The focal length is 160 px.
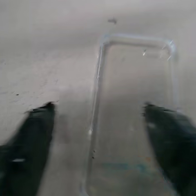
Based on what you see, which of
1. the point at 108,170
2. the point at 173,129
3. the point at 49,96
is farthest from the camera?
the point at 49,96

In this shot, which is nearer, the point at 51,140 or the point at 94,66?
the point at 51,140

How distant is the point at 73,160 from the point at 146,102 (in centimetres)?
6.7

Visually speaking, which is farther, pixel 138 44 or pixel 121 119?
pixel 138 44

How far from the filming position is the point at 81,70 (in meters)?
0.13

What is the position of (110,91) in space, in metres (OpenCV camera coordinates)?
(0.009, -0.005, 0.126)

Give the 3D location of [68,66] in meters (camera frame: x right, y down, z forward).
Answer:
(-0.024, -0.026, 0.132)

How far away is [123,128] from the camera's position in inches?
4.44

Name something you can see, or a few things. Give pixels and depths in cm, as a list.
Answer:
- case (134, 81): 13.1 cm

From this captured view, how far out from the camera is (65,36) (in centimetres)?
14.3

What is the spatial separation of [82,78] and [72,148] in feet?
0.18

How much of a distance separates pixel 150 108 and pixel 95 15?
10.9 cm

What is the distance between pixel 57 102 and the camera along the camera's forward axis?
11.9 centimetres

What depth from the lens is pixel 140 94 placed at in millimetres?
126

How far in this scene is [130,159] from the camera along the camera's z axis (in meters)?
0.10

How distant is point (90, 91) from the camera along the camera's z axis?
4.91 inches

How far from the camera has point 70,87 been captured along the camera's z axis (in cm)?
12.5

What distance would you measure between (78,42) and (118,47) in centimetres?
3.6
